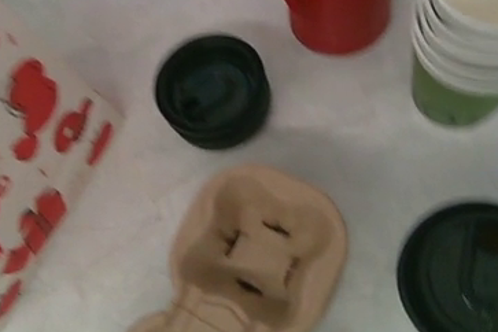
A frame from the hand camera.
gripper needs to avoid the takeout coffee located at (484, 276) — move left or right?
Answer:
Left
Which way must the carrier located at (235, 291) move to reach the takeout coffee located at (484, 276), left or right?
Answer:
Right
